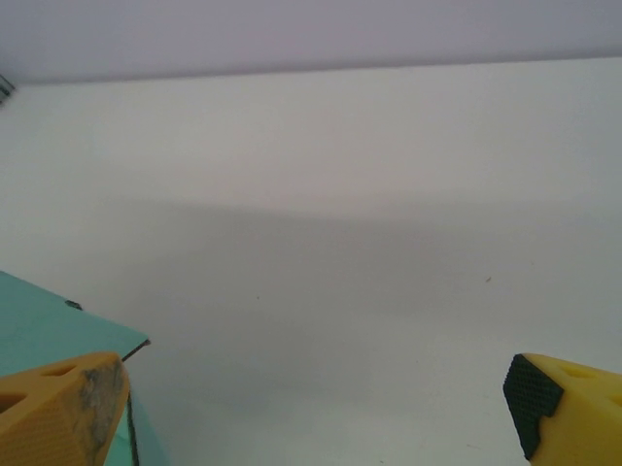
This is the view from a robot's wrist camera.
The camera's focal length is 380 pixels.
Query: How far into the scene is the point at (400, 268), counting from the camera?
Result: Depth: 0.318 meters.
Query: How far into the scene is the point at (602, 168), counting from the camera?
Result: Depth: 0.325 meters.
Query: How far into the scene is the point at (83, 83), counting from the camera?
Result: Depth: 0.619 meters.
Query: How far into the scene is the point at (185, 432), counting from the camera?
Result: Depth: 0.286 meters.
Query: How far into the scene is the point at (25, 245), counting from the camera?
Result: Depth: 0.440 meters.
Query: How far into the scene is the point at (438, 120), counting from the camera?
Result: Depth: 0.397 meters.
